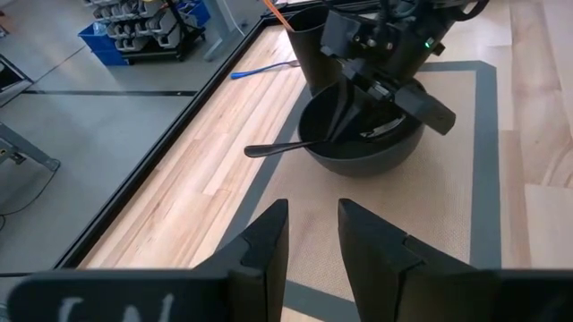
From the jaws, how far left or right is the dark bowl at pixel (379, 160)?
right 80 mm
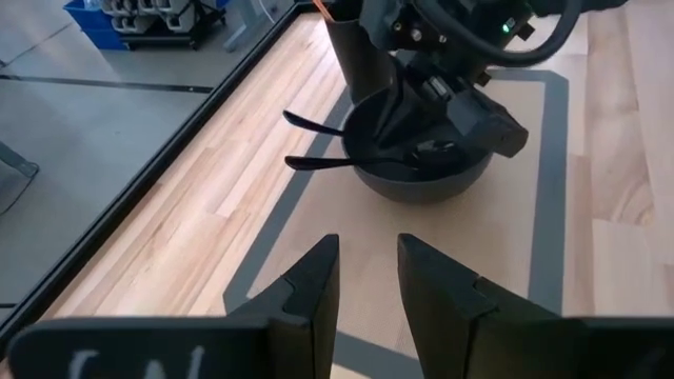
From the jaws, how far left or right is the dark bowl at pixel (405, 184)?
right 45 mm
